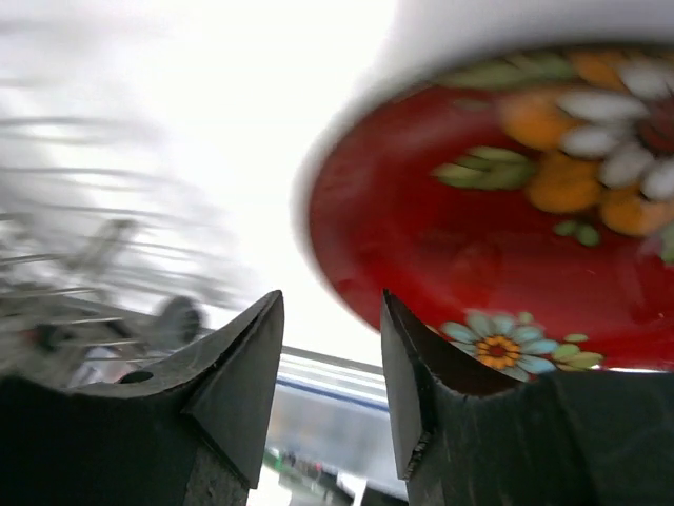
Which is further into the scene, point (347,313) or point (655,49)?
point (347,313)

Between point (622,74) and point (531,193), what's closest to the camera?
point (622,74)

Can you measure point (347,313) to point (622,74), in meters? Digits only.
0.175

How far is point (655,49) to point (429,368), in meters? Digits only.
0.079

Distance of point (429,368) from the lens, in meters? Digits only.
0.079

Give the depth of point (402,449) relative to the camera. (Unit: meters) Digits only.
0.095

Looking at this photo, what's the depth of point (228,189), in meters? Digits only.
0.177

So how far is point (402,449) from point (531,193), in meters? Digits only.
0.075

